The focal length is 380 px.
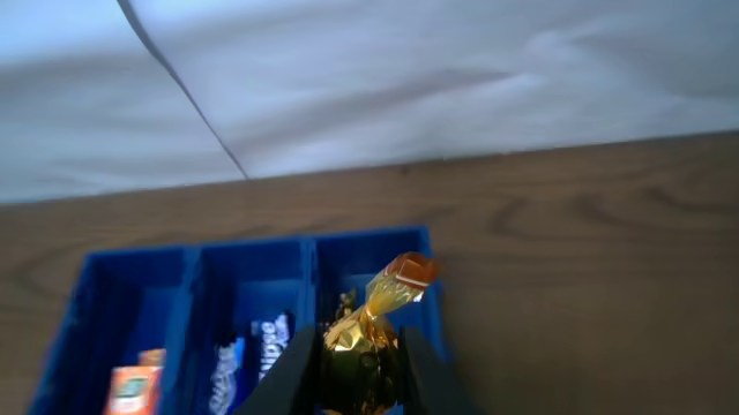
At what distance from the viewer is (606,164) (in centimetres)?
41.8

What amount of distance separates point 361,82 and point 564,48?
17.3cm

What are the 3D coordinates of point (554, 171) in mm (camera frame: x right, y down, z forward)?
(209, -45, 420)

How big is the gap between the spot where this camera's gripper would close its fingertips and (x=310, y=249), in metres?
0.215

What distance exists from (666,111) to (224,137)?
0.462 metres

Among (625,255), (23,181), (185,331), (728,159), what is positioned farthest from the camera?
(23,181)

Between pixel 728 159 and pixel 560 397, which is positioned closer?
pixel 560 397

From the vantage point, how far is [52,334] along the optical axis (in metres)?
0.380

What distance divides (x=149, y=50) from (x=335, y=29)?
0.148 m

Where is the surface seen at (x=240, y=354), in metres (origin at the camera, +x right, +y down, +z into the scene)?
(-0.105, 0.119, 0.313)

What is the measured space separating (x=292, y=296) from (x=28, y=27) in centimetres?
29.7

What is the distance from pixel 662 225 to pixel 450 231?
20.9 cm

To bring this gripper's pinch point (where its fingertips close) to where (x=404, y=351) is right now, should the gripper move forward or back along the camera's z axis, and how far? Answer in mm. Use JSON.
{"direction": "back", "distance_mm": 18}

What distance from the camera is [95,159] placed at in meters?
0.413

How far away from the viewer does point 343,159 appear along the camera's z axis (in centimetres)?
43.4

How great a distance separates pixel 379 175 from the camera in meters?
0.440

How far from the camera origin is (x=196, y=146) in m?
0.400

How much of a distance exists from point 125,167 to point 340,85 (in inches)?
10.83

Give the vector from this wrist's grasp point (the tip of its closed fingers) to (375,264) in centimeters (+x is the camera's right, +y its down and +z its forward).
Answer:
(0.8, 2.0, 25.9)

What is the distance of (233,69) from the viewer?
0.317 metres

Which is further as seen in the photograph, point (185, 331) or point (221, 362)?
point (221, 362)

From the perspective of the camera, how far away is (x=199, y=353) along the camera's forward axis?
29.8 centimetres

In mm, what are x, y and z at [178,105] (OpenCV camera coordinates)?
(-175, -98, 349)

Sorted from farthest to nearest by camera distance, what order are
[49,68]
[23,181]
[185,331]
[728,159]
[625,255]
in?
1. [23,181]
2. [728,159]
3. [625,255]
4. [49,68]
5. [185,331]

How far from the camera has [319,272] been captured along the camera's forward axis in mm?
305

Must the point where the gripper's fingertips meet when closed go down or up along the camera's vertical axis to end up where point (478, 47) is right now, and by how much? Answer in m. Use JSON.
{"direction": "up", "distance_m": 0.165}

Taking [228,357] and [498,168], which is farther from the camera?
[498,168]
